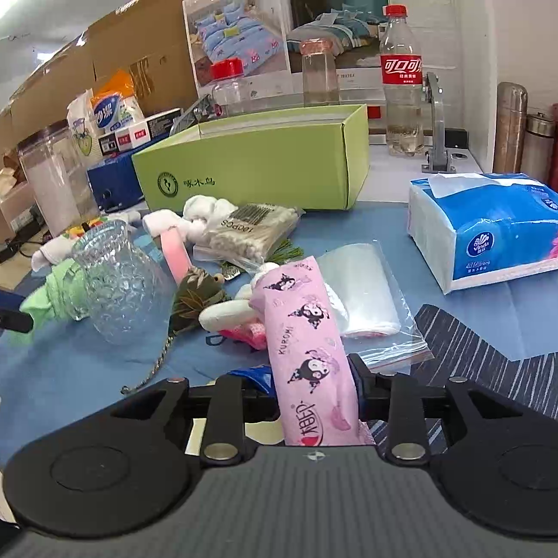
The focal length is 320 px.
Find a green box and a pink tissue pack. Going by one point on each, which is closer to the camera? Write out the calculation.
Green box: at (305, 157), depth ≈ 29.0 cm
Pink tissue pack: at (312, 376), depth ≈ 10.2 cm
Compare the depths: 10.2 < 29.0
Answer: pink tissue pack
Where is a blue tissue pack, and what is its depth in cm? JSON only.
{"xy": [479, 229], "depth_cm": 19.2}
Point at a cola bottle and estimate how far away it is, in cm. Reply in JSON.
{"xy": [401, 53], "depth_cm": 35.0}
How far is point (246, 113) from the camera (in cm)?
48.2
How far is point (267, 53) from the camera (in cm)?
49.0
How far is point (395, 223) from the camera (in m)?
0.311
